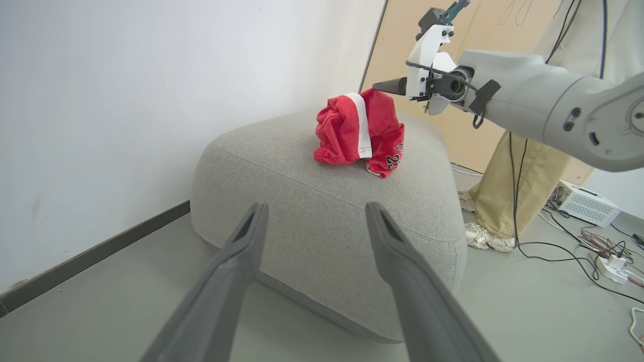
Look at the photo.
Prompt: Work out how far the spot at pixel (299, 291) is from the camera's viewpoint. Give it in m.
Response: It's about 0.512m away.

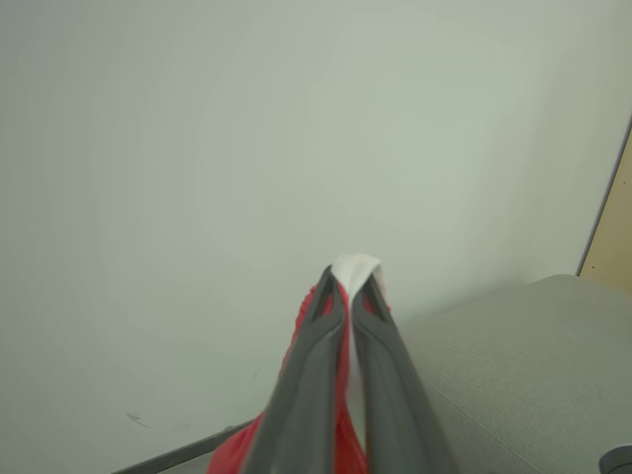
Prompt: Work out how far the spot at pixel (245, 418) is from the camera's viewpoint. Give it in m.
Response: It's about 0.854m away.

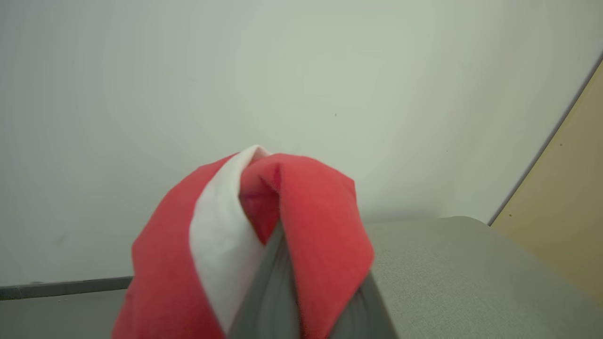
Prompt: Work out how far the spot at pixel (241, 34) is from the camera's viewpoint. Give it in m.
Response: It's about 0.444m away.

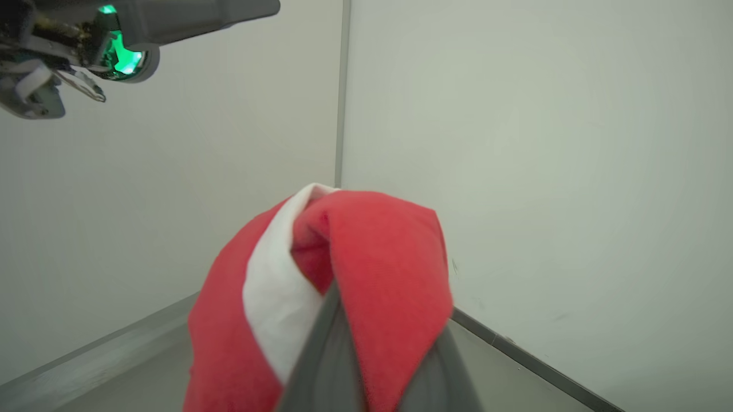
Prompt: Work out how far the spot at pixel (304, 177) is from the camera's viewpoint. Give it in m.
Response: It's about 0.905m away.

